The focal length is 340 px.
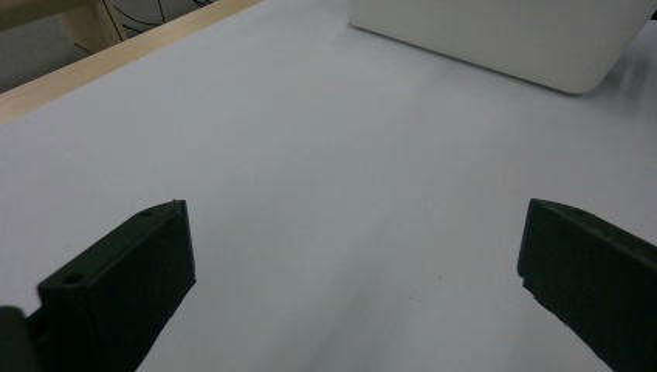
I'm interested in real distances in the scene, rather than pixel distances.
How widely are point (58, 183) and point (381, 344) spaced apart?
0.24m

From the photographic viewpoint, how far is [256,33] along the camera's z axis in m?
0.39

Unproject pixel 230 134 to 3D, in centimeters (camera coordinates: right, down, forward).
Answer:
(-8.0, -4.2, 27.2)

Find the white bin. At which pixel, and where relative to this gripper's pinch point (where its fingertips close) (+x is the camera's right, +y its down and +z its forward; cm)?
[496,39], offset (14.3, -14.1, 19.0)

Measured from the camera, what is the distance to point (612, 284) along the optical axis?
6.6 cm

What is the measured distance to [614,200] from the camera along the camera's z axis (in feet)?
0.76

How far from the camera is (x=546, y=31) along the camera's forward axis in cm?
27.7

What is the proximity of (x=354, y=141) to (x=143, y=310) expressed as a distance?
0.706 feet

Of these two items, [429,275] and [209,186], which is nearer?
[429,275]

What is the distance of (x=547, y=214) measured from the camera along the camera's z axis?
0.08 meters

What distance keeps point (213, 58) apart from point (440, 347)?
0.33 metres

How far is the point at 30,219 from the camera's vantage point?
0.21 m

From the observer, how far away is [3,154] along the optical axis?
24.8 centimetres

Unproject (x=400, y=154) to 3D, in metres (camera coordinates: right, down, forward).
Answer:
(0.055, -0.025, 0.260)

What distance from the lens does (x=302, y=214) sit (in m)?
0.22

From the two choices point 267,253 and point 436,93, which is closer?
point 267,253

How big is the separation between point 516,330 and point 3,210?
1.035 ft

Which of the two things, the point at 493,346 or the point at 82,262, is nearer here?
the point at 82,262
